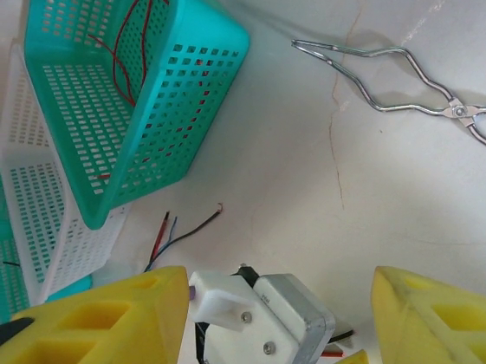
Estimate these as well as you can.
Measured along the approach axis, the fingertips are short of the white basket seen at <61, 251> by two hundred forty-three millimetres.
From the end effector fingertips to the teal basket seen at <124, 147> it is two hundred twenty-five millimetres.
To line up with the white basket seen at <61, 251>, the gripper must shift left.
